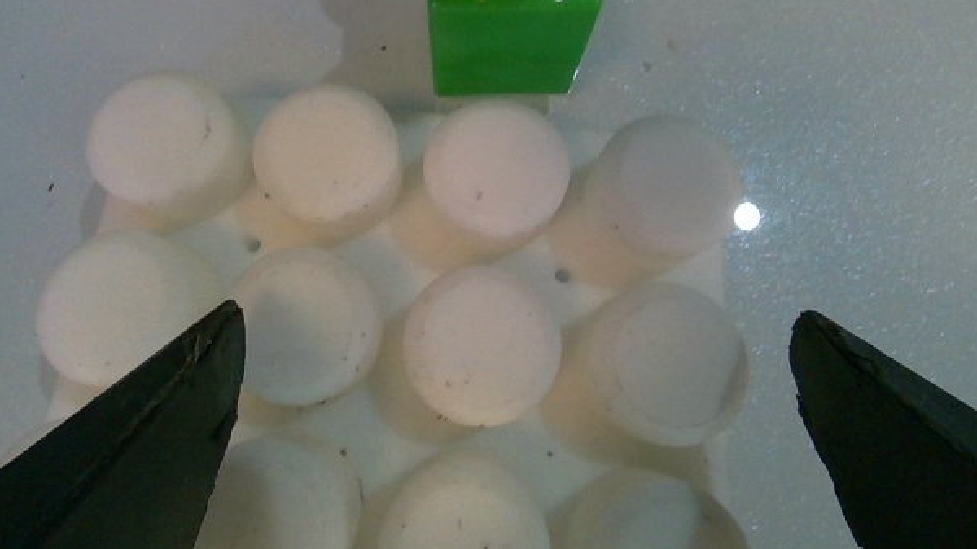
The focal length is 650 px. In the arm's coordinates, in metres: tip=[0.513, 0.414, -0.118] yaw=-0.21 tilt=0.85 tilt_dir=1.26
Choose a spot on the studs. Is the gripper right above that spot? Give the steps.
Studs: at (481, 341)
Spot straight below the gripper: (501, 336)
Offset right in the image ≈ -0.003 m
Offset up in the image ≈ -0.001 m
Image right, in the arm's axes = (cos(yaw), sin(yaw)) = (cos(-0.21), sin(-0.21)) = (0.978, -0.208)
Image up, in the arm's axes = (-sin(yaw), cos(yaw)) = (0.208, 0.978)
Move = offset right * image right + offset up * image up = -0.003 * (0.978, -0.208) + (-0.001) * (0.208, 0.978) = (-0.003, 0.000) m
Goal = tip + move = (0.513, 0.414) + (-0.003, 0.000) = (0.510, 0.414) m
Distance to move = sqrt((-0.003)^2 + 0.000^2) = 0.003 m
Lined up (within 0.02 m)? 0.003 < 0.02, so yes
